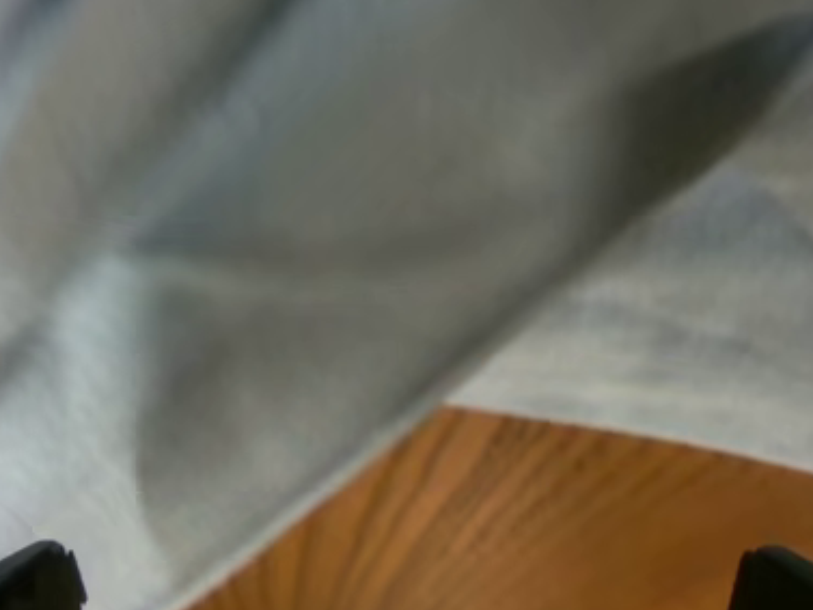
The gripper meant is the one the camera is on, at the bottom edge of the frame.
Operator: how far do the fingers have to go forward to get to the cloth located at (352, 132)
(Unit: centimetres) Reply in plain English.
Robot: The approach depth from the fingertips to the cloth located at (352, 132) is about 5.7 centimetres.
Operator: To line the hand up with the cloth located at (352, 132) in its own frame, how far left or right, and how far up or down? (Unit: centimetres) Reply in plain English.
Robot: The sideways and vertical offset from the gripper's axis to the cloth located at (352, 132) is 1.0 centimetres to the left and 5.0 centimetres up.
